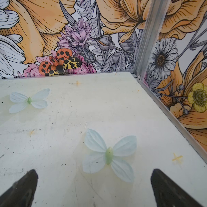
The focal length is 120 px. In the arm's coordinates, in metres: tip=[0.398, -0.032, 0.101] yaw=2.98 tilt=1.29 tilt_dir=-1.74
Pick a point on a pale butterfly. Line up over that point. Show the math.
Pale butterfly: pixel (108, 154)
Where the gripper would land: (91, 202)
Error right in the picture ≈ 0.030 m
Error up in the picture ≈ 0.068 m
Picture right, in the arm's axes = (cos(yaw), sin(yaw)) = (cos(2.98), sin(2.98)) = (-0.987, 0.161)
Picture up, in the arm's axes = (-sin(yaw), cos(yaw)) = (-0.161, -0.987)
Move = error right × picture right + error up × picture up = 0.030 × (-0.987, 0.161) + 0.068 × (-0.161, -0.987) = (-0.041, -0.062) m
New position = tip + move = (0.398, -0.032) + (-0.041, -0.062) = (0.357, -0.094) m
Length of the move = √((-0.041)² + (-0.062)²) = 0.074 m
Lined up to begin with (within 0.02 m)? 0.074 ≥ 0.02, so no
